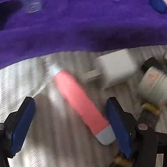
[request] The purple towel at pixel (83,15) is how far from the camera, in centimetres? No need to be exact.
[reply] It's roughly 18 centimetres from the lens.
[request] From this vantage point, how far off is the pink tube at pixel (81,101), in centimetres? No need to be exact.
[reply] The camera is 12 centimetres from the pink tube at pixel (81,101).
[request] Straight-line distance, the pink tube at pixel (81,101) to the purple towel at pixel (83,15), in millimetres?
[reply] Roughly 113 millimetres in a straight line.
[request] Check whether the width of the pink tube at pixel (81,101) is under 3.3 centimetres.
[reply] Yes
